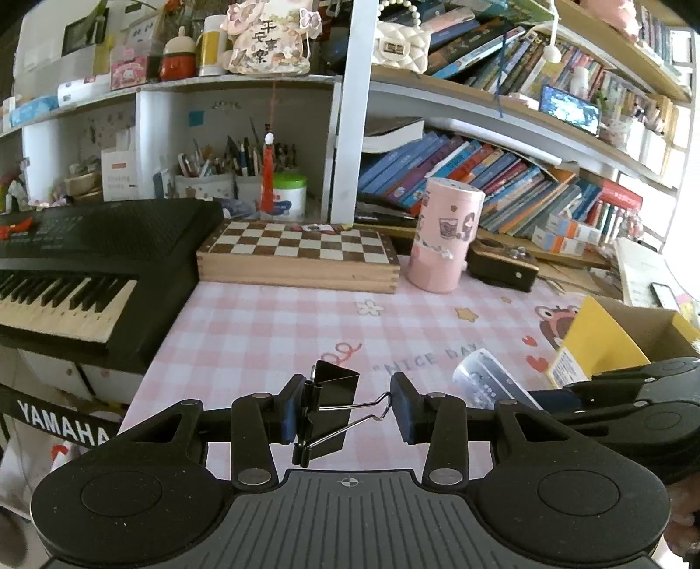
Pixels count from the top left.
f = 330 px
Input: How far does the black clip seen at (328,412) lie from the point of view of this shot? Report lengths in mm.
Output: 124
Input: Going by depth from the camera, is pixel (99,216) the nearer one relative to the keyboard seen at (83,262)?
Output: No.
Input: How far away does the pink bench seen at (271,324) sit from the point where this was shot? Report lengths in mm.
Output: 381
Input: How do pixel (121,386) and pixel (467,260) compare, which is closer to the camera?
Output: pixel (467,260)
Input: If you stretched a string from the pink bench seen at (271,324) straight to the black clip seen at (328,412), how long would it be? Report lengths in mm.
Output: 272
Input: Give me the depth of pixel (312,347). Report lengths in mm.
Output: 357
Input: How far into the scene is pixel (141,58), counting from the camera? Report lengths in mm.
Output: 409
